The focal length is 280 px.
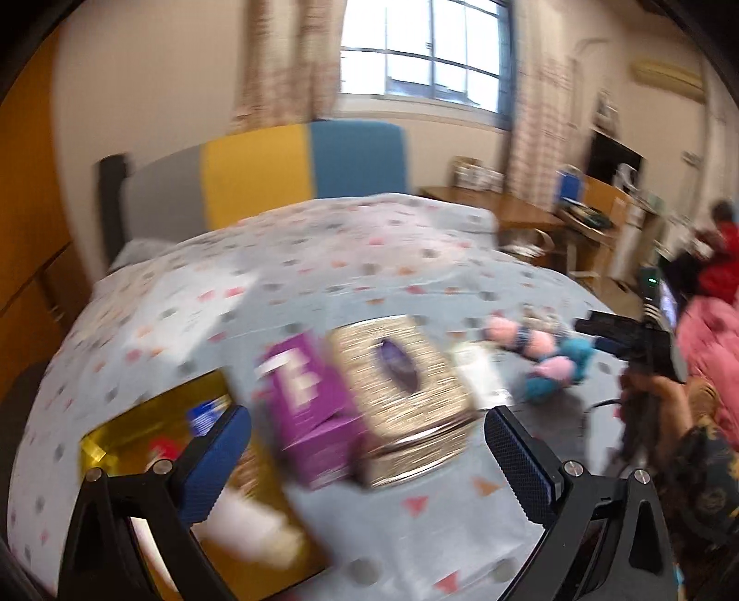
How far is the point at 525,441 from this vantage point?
0.257ft

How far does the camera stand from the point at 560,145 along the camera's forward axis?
3.664 ft

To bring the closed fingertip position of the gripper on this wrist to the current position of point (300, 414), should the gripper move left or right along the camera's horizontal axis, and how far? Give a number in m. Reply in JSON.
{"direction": "left", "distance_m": 0.051}

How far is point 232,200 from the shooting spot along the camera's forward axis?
0.852 m

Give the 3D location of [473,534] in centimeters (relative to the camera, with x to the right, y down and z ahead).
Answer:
(11.3, 22.6, 22.4)

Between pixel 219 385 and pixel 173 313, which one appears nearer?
pixel 219 385

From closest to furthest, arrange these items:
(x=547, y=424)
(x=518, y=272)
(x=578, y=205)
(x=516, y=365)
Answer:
(x=547, y=424) < (x=516, y=365) < (x=518, y=272) < (x=578, y=205)

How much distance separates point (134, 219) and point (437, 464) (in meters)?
1.209

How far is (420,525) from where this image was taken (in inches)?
9.41

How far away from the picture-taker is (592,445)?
285mm

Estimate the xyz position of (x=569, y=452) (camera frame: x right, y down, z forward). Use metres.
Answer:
(0.280, 0.179, 0.286)

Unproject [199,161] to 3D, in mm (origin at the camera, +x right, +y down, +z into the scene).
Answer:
(-599, -577, 762)

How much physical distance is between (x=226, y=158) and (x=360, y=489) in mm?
1042

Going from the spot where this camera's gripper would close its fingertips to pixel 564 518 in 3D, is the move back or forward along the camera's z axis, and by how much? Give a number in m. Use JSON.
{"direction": "back", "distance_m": 0.087}

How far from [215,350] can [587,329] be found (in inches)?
22.59

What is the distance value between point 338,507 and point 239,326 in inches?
14.41

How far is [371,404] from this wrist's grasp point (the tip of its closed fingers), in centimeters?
12.7

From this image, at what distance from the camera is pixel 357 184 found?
954 millimetres

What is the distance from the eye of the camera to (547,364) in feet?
1.247

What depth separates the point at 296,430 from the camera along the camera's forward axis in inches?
8.01

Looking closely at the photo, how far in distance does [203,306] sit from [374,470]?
1.568 feet

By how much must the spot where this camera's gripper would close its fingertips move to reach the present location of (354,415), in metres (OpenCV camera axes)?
(-0.010, 0.042, 0.095)

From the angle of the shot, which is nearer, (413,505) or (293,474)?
(413,505)

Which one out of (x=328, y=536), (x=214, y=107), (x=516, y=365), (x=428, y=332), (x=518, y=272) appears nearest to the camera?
(x=328, y=536)

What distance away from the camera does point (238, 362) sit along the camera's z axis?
0.422 metres

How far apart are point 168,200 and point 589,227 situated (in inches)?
83.26

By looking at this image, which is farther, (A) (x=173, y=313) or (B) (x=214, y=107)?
(B) (x=214, y=107)
